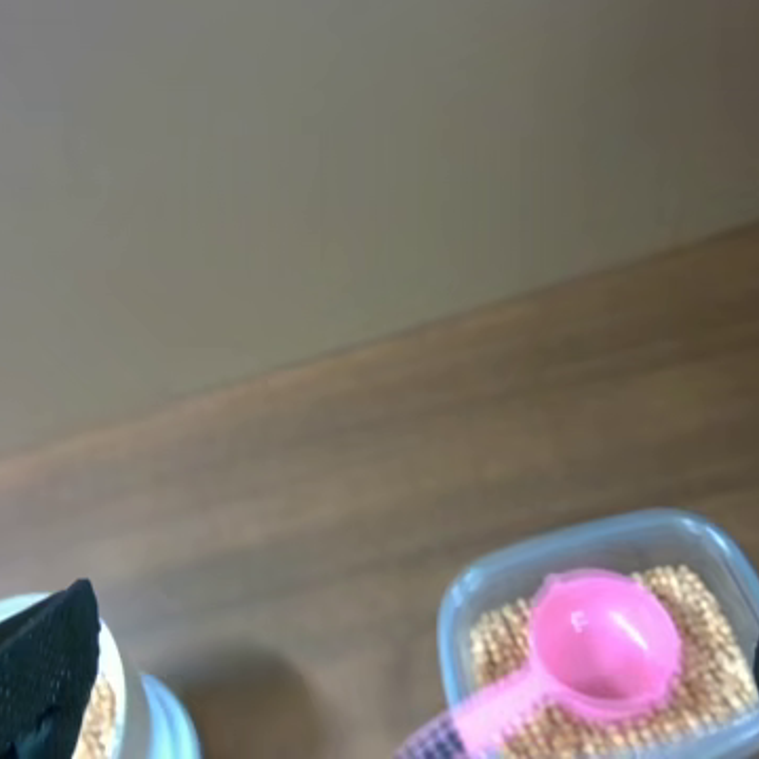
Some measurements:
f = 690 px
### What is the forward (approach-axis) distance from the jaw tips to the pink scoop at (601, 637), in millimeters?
roughly 198 millimeters

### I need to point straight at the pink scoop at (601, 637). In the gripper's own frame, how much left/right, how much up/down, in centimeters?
right 8.9 centimeters, down 20.2 centimeters

